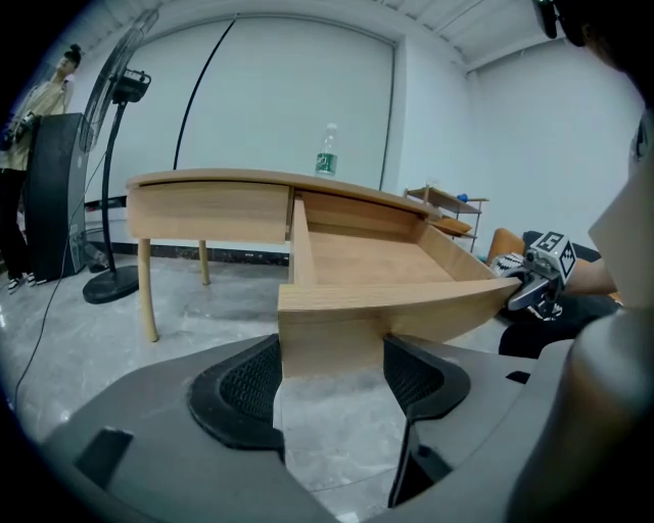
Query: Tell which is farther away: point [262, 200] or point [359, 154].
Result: Point [359, 154].
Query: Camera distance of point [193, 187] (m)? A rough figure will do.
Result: 0.22 meters.
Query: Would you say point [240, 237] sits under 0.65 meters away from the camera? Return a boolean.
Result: True
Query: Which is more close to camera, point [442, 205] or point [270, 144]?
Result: Point [270, 144].
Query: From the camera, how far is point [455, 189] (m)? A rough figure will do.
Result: 1.21 meters.
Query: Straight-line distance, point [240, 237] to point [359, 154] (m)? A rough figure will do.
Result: 1.25 meters.
